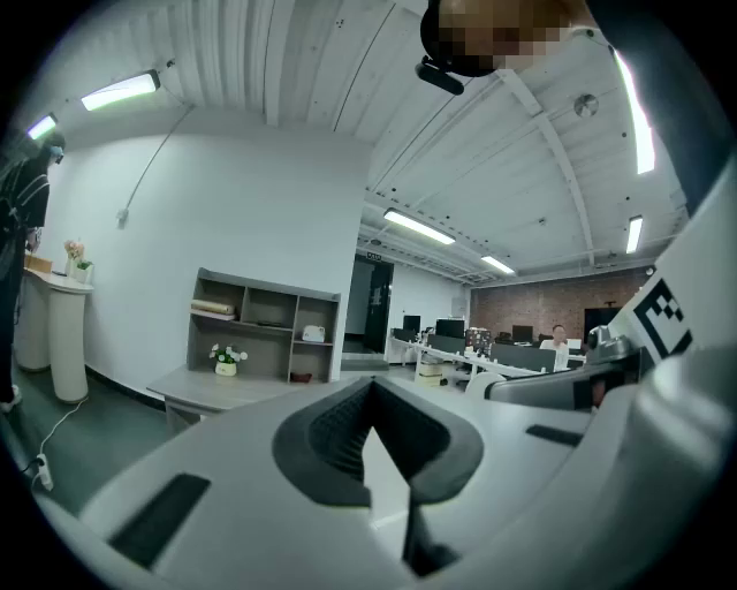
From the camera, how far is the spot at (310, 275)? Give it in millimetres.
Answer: 1094 mm
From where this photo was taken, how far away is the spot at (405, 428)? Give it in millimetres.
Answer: 69 mm
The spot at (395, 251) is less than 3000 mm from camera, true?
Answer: no
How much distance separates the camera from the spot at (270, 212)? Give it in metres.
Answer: 0.995 m
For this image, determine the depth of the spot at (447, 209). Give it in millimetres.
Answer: 2328 mm
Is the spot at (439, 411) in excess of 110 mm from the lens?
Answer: no
